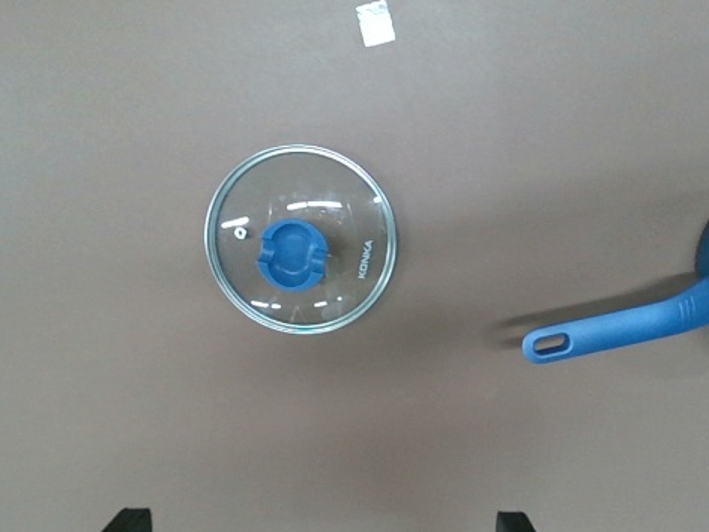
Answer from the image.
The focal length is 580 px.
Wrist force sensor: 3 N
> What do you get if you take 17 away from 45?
28
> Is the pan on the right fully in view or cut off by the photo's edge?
Cut off by the edge
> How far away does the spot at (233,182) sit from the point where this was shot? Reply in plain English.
Relative to the camera, the spot at (233,182) sits at a depth of 20.5 inches.
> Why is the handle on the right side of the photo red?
The handle on the right is actually blue, not red.
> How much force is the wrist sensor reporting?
3 N
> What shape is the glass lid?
The glass lid is round.
